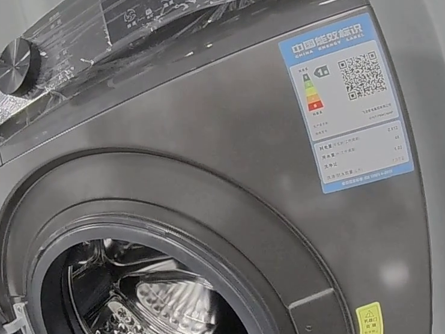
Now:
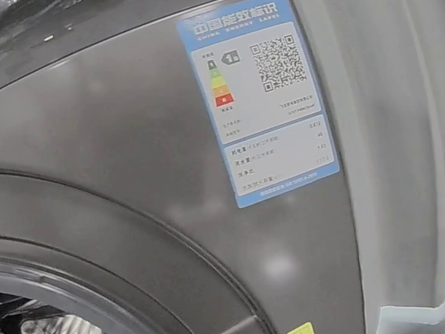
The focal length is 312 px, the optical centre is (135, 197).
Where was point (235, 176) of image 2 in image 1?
[322, 168]
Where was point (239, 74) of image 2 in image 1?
[328, 84]
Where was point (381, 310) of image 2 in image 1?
out of view
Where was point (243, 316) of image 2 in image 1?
[322, 287]
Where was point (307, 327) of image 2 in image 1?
[375, 306]
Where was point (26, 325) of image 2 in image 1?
[141, 288]
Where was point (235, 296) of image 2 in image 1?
[317, 268]
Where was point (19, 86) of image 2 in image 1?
[159, 90]
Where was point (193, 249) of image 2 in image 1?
[284, 223]
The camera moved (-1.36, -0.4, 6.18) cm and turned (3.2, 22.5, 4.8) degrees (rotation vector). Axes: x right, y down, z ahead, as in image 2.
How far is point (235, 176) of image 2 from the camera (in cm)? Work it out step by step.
Match in image 1: (322, 168)
Lens distortion: too large to triangulate
Depth by eye ≈ 17.1 cm
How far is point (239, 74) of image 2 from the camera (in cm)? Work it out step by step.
Match in image 1: (328, 84)
Lens distortion: too large to triangulate
Depth by eye ≈ 15.8 cm
